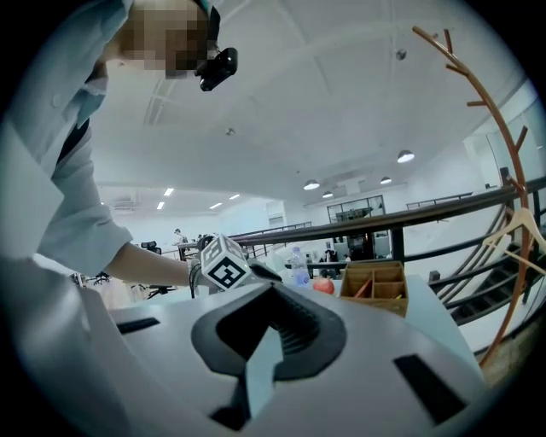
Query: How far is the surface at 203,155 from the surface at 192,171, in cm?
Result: 50cm
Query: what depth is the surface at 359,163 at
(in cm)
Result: 509cm
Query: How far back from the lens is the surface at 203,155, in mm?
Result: 2668mm
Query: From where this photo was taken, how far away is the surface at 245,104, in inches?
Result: 85in
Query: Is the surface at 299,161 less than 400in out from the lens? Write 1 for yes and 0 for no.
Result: 1
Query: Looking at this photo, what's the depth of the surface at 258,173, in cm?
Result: 410cm
